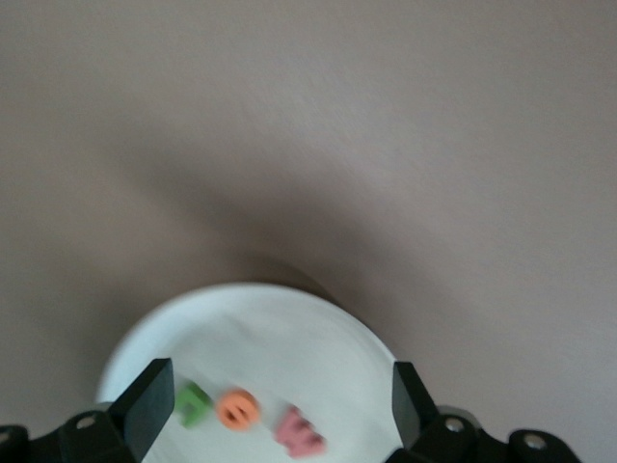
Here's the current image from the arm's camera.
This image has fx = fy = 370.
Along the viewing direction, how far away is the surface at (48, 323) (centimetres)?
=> 24.9 centimeters.
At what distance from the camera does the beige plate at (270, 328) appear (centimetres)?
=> 23.9 centimeters.
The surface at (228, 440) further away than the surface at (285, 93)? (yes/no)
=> Yes.
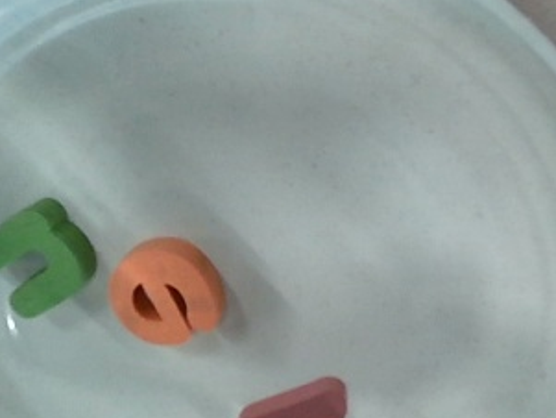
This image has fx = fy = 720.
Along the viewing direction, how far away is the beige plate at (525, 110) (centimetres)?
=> 14.5 centimeters.
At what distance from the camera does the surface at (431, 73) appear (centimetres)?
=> 15.1 centimeters.
